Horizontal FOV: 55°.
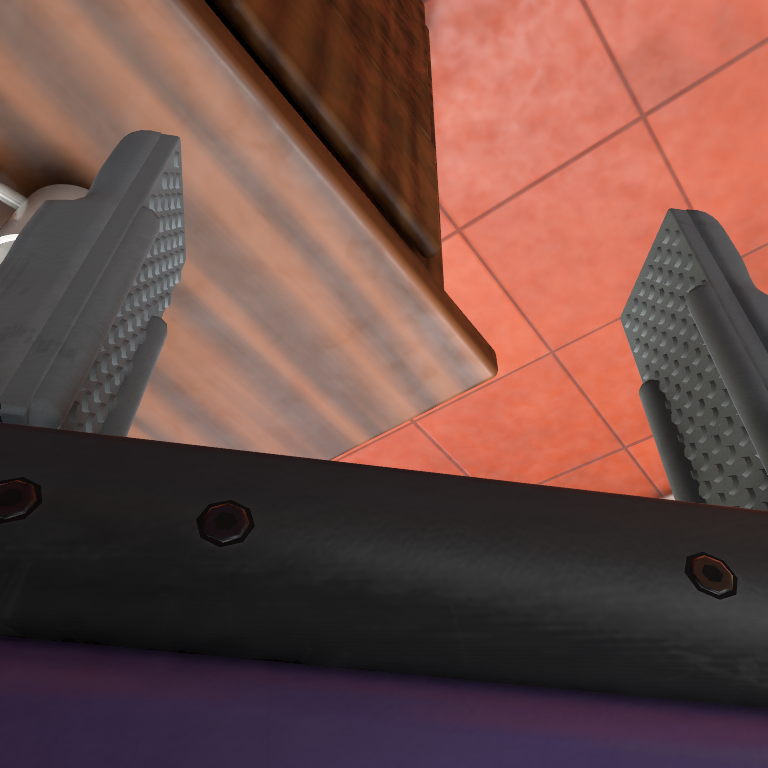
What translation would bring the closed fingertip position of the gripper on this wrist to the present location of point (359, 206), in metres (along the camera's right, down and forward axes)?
(-0.025, -0.097, 0.374)

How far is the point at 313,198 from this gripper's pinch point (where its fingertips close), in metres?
0.38

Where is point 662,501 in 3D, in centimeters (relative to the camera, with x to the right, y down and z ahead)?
(2.7, 1.1, 7.1)

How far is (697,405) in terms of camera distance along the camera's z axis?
122 mm

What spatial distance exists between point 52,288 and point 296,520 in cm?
5.5

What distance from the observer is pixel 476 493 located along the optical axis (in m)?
0.07

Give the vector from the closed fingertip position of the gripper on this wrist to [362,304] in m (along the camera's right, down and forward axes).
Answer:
(-0.024, -0.032, 0.426)

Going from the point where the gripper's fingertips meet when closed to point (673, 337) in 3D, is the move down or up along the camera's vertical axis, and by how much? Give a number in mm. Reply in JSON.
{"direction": "down", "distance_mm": 22}

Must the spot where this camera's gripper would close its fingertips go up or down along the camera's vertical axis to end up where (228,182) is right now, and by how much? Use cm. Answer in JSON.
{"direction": "up", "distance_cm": 11.0}

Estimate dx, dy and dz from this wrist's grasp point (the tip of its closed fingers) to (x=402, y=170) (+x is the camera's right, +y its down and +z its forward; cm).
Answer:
(1.0, -16.2, 51.1)

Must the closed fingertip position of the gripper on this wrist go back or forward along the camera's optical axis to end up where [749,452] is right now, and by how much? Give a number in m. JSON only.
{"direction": "back", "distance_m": 0.043}

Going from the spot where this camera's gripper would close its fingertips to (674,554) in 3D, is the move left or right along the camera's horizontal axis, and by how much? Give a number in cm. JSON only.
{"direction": "right", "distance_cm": 1.9}

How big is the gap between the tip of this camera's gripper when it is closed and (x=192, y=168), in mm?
397

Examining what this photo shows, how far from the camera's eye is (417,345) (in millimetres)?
602

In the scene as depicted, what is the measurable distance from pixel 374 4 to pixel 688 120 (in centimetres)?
78.5

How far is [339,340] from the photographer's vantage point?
1.971 ft

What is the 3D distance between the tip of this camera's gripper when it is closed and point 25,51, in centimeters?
42.0

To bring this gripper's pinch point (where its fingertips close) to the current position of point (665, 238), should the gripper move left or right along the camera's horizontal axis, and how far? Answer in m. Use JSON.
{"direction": "right", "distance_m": 0.048}

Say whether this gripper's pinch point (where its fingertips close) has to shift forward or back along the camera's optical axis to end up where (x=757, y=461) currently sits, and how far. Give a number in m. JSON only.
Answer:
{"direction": "back", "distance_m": 0.046}

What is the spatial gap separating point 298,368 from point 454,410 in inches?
53.18
